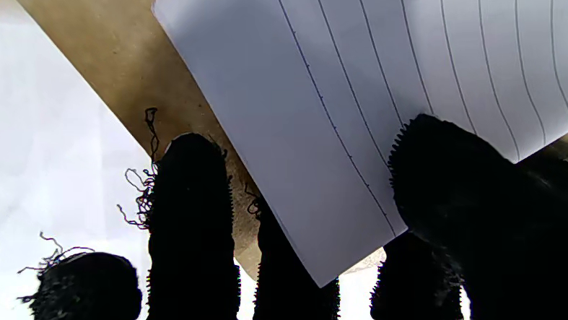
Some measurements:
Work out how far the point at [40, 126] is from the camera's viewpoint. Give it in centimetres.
around 41.0 centimetres
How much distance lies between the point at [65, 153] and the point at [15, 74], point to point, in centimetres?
around 8.8 centimetres
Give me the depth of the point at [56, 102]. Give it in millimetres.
around 411 millimetres
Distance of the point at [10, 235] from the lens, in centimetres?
around 42.4 centimetres
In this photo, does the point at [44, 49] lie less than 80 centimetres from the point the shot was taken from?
yes
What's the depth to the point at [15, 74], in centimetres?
around 39.0 centimetres
